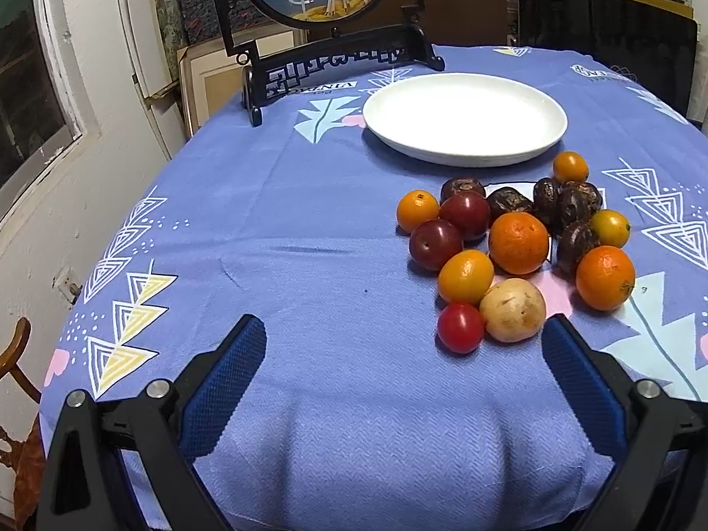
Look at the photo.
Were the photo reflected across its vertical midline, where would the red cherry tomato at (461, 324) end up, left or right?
left

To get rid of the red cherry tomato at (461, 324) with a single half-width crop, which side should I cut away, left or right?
right

